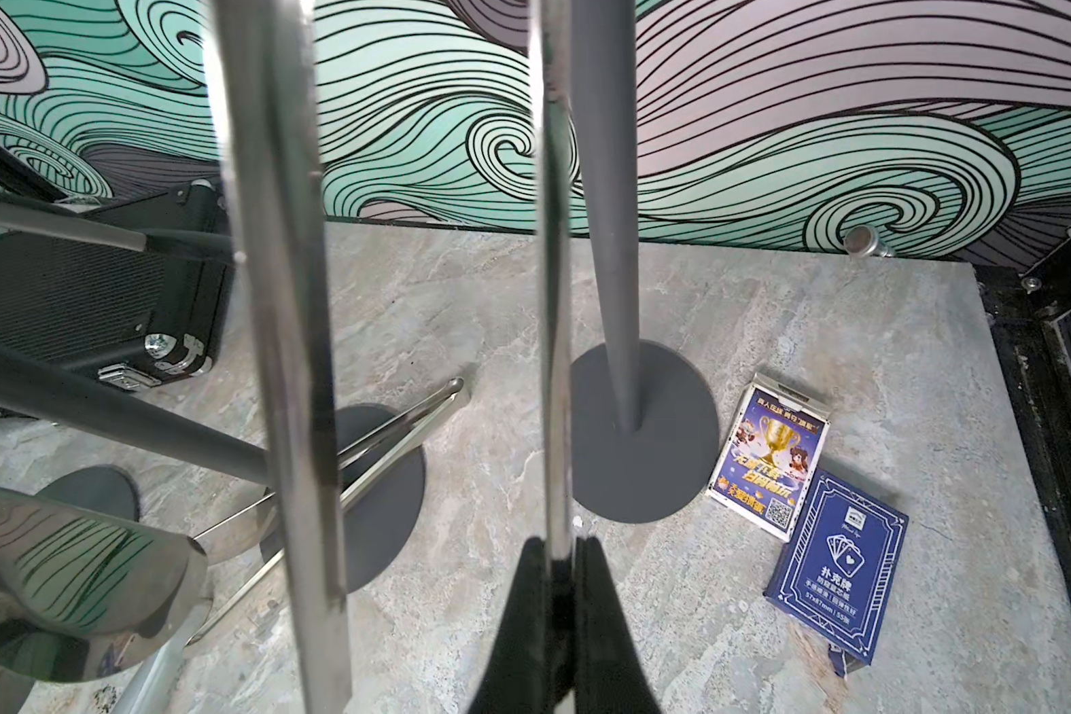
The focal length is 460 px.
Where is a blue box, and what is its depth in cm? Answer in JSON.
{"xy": [833, 573], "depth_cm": 30.1}
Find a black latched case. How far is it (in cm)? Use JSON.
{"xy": [113, 313], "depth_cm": 43.3}
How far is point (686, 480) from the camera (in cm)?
35.3
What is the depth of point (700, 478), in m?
0.353
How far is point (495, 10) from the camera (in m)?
0.339
